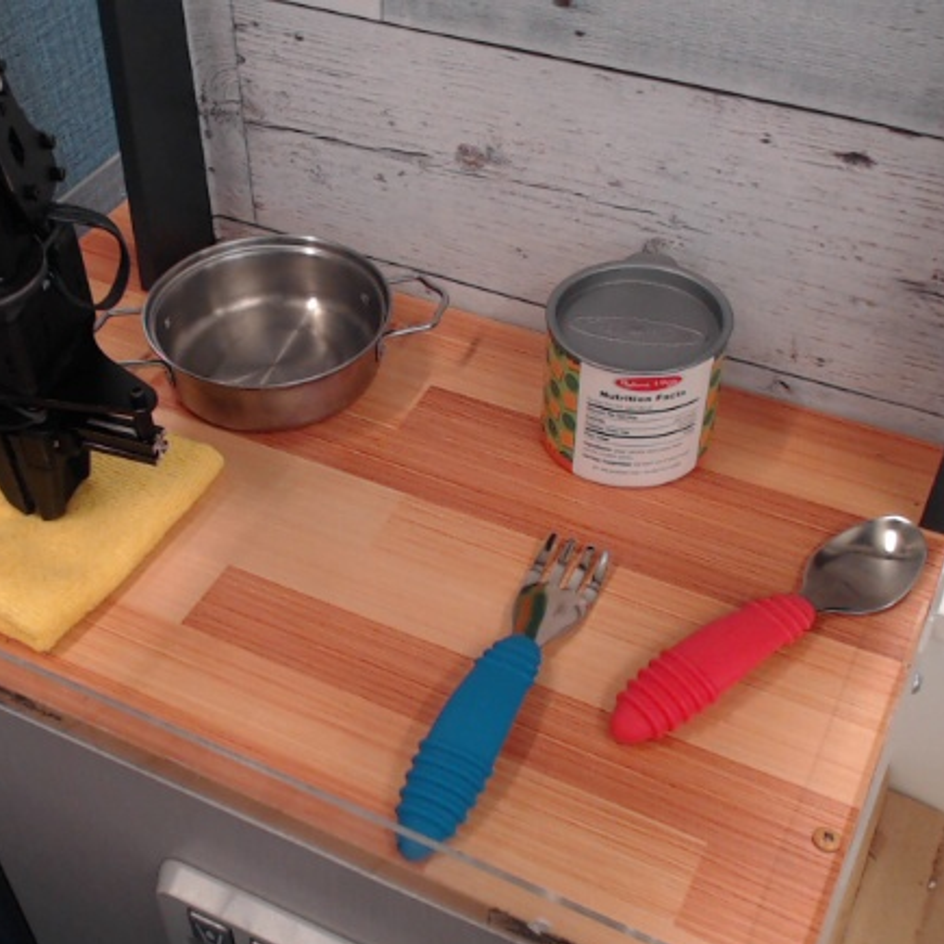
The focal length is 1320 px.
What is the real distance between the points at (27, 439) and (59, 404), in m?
0.017
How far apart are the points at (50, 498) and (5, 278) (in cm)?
10.2
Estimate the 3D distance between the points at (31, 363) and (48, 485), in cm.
5.8
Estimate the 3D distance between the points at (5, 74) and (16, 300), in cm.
6.8
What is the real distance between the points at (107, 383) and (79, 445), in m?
0.035
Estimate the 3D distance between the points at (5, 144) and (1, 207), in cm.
2.6
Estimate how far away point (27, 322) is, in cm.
42.2
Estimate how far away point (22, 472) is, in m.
0.485
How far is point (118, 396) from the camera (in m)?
0.439
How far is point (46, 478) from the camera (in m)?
0.470
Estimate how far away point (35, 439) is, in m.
0.452
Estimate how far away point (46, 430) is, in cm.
44.9
